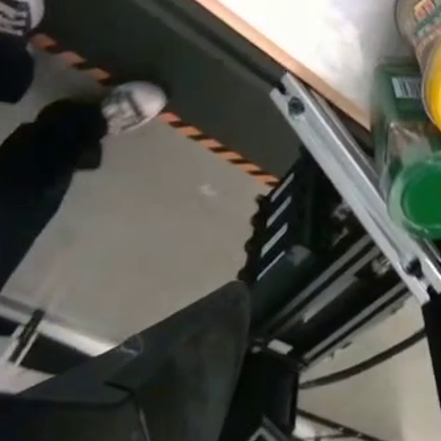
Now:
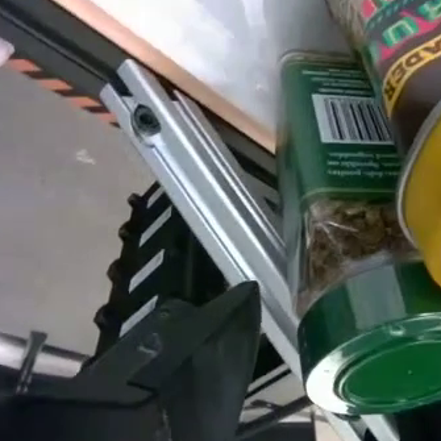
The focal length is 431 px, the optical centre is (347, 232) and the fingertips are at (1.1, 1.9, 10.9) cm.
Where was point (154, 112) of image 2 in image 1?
[301, 100]
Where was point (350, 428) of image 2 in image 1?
[418, 283]
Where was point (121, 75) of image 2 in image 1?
[282, 81]
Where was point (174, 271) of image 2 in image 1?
[295, 234]
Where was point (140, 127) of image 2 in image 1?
[292, 110]
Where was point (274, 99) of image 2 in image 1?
[369, 91]
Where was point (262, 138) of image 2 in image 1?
[361, 119]
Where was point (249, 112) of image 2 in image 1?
[354, 100]
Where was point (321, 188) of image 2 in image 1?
[395, 120]
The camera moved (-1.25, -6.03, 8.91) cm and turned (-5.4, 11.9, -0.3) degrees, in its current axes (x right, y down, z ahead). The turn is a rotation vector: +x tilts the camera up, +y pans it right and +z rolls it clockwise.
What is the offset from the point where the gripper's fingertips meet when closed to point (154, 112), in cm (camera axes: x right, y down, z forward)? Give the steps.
Same point in image 1: (301, 100)
Lens distortion: small
Without the rotation = (301, 100) rotated by (5.4, -11.9, 0.3) degrees = (204, 46)
Parallax in y = 46 - 112 = -66 px
Pixels from centre = 46 - 232 = -186 px
Depth = (focal length * move down - pixels from centre * move ahead) / parallax = (431 * (-6.03) - (-186) * 8.91) / (-66) = (-2598.93 - (-1657.26)) / (-66) = -941.67 / (-66) = 14.3 cm
Right of the camera = (x - centre x) * depth / focal length = (154 - 347) * 14.3 / 431 = -6.4 cm
Down from the camera = (y - centre y) * depth / focal length = (112 - 232) * 14.3 / 431 = -4.0 cm
From the fingertips = (right, down, depth) - fingertips = (-6.4, -4.0, 14.3) - (1.1, 1.9, 10.9) = (-7.5, -5.9, 3.4) cm
Would the fingertips close on that exact spot? no
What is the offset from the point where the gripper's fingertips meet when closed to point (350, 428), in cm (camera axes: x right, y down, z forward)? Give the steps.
Same point in image 1: (418, 283)
Lens distortion: small
Without the rotation = (418, 283) rotated by (5.4, -11.9, 0.3) degrees = (327, 242)
Parallax in y = 242 - 428 = -186 px
Pixels from centre = 242 - 232 = 10 px
Depth = (focal length * move down - pixels from centre * move ahead) / parallax = (431 * (-6.03) - 10 * 8.91) / (-186) = (-2598.93 - 89.1) / (-186) = -2688.03 / (-186) = 14.5 cm
Right of the camera = (x - centre x) * depth / focal length = (350 - 347) * 14.5 / 431 = 0.1 cm
Down from the camera = (y - centre y) * depth / focal length = (428 - 232) * 14.5 / 431 = 6.6 cm
From the fingertips = (right, down, depth) - fingertips = (0.1, 6.6, 14.5) - (1.1, 1.9, 10.9) = (-1.0, 4.7, 3.6) cm
Would the fingertips close on that exact spot? no
